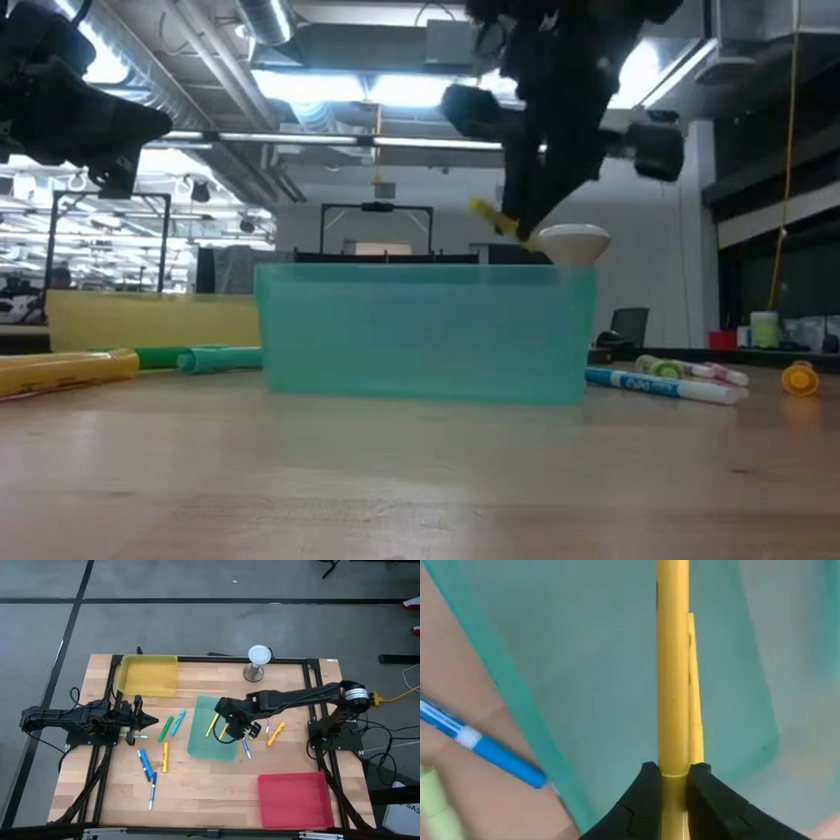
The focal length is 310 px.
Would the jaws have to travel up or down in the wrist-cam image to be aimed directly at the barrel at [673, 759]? up
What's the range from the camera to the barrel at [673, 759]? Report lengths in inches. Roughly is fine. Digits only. 4
